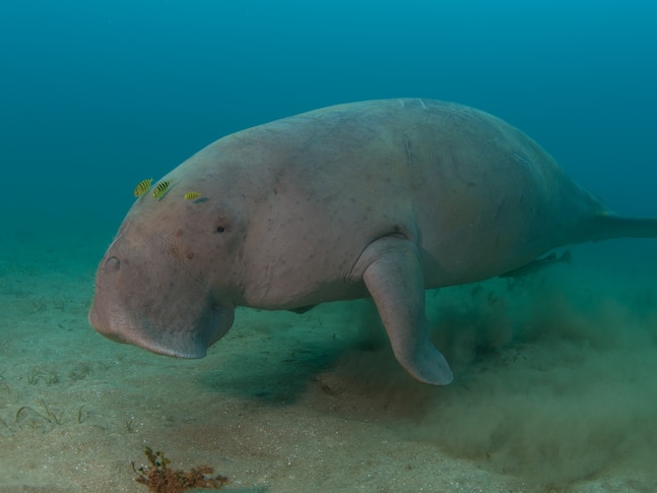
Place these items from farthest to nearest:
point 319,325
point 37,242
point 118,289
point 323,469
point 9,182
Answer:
point 9,182 → point 37,242 → point 319,325 → point 323,469 → point 118,289

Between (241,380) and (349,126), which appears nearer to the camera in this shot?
(349,126)

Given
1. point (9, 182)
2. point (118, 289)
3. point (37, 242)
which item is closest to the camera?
point (118, 289)

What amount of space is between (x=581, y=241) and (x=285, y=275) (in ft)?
12.8

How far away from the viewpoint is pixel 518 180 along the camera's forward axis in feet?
13.5

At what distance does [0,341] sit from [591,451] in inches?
199

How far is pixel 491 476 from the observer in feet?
9.32

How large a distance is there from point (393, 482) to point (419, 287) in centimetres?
110

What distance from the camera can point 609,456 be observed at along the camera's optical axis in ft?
9.76

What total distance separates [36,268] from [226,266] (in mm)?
9111

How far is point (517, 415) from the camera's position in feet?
11.0

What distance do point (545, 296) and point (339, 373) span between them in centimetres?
329

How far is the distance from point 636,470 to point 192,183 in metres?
2.90

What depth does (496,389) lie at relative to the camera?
4.00m

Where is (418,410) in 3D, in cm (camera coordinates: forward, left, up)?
(378, -65, -118)

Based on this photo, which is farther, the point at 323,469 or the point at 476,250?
the point at 476,250

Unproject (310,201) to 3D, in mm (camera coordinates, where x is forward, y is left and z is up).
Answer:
(3058, 104, 259)

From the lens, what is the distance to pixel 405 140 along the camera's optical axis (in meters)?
3.61

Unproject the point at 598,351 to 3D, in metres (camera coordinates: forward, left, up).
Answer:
(5.04, -2.65, -1.02)

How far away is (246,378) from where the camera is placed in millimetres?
4332

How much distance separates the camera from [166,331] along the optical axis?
2.50 meters

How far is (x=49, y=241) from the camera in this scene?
57.0 feet

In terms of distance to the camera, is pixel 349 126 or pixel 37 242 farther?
pixel 37 242
